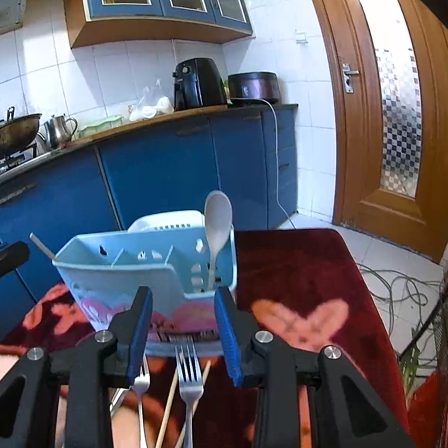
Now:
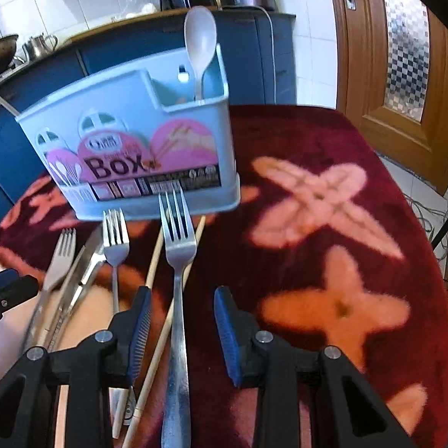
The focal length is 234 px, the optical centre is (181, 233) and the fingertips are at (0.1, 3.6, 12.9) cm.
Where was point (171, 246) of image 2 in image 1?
[184, 387]
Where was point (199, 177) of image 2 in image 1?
[208, 334]
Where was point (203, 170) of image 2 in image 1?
[211, 331]
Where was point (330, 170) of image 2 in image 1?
[317, 310]
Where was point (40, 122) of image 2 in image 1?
[76, 277]
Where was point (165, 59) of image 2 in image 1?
[185, 231]
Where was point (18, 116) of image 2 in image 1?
[53, 262]
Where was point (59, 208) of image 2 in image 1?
[82, 326]
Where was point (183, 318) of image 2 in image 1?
[191, 436]
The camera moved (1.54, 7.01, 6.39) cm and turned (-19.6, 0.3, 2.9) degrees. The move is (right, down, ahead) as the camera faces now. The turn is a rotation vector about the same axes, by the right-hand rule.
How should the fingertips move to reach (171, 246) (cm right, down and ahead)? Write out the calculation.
Same point in image 1: (184, 387)
Lens distortion: too large to triangulate
Estimated depth ≈ 18.1 cm
Right of the camera = (x - centre x) * depth / focal length = (171 - 181) * 18.1 / 234 = -0.8 cm
Down from the camera = (y - centre y) * depth / focal length = (246 - 233) * 18.1 / 234 = 1.0 cm
From the fingertips = (right, down, depth) - fingertips = (-0.8, 1.0, 18.1) - (0.1, 3.6, 12.9) = (-0.9, -2.6, 5.2) cm
If I closed now, would that point be between the fingertips? no
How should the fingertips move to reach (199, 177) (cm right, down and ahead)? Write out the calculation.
Same point in image 1: (208, 334)
Lens distortion: too large to triangulate
Estimated depth ≈ 19.1 cm
Right of the camera = (x - centre x) * depth / focal length = (199 - 181) * 19.1 / 234 = 1.5 cm
Down from the camera = (y - centre y) * depth / focal length = (177 - 233) * 19.1 / 234 = -4.6 cm
From the fingertips = (right, down, depth) - fingertips = (1.5, -4.6, 19.1) - (0.1, 3.6, 12.9) = (1.4, -8.2, 6.2) cm
If I closed now, would that point be between the fingertips? no
